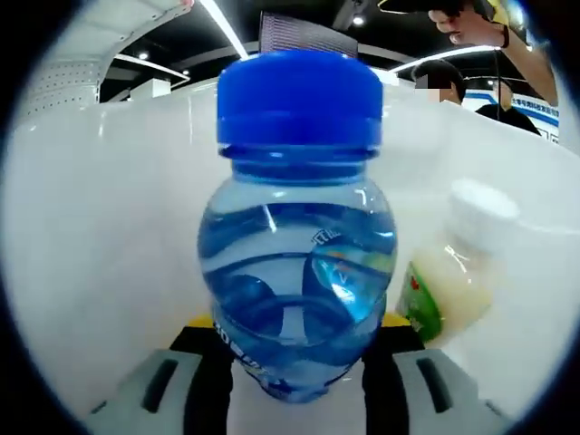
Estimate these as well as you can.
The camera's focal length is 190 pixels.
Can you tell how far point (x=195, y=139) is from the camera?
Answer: 8.7 cm.
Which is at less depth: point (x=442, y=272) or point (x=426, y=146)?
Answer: Point (x=442, y=272).
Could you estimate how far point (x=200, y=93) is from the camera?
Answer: 8.0 cm.
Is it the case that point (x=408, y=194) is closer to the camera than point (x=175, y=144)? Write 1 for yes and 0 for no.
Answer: 0
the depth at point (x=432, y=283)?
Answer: 6.8 cm.
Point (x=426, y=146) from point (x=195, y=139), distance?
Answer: 14.4 cm.
